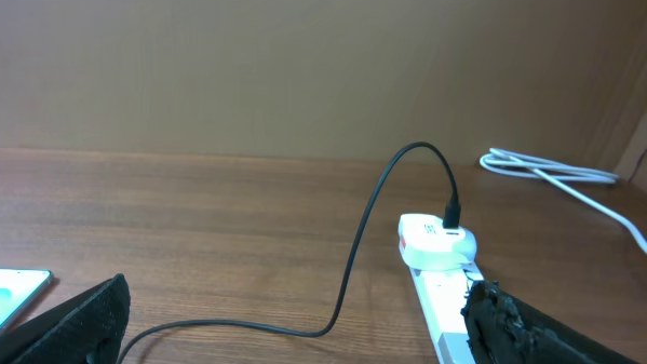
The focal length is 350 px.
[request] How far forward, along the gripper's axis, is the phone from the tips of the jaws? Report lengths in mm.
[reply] 173 millimetres.
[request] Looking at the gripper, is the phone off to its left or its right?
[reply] Left.
